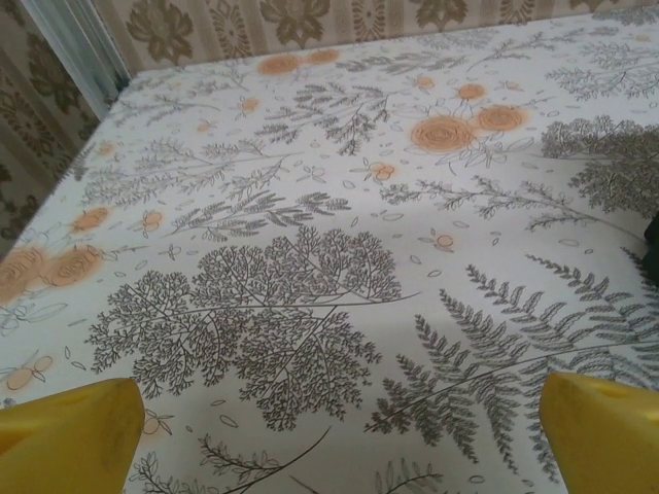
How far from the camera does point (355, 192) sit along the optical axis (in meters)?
0.239

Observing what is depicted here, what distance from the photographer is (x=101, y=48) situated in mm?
411

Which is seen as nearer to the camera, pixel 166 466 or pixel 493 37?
pixel 166 466

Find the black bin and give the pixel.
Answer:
(652, 242)

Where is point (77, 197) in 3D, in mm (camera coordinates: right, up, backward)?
(-178, 35, -277)

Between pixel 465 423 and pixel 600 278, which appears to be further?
pixel 600 278

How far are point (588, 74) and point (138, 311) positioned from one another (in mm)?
334

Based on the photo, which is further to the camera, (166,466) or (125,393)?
(166,466)

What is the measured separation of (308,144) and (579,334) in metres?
0.196

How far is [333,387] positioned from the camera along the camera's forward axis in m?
0.165

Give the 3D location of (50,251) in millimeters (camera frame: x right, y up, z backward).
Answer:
(-173, -2, -244)

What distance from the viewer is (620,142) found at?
0.772ft

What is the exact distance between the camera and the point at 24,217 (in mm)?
341

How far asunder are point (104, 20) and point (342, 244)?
15.00 inches

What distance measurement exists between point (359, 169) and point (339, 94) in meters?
0.097

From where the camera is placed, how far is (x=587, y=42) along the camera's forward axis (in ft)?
1.030

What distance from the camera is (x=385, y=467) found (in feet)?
0.470

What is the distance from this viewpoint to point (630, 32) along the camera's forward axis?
314mm
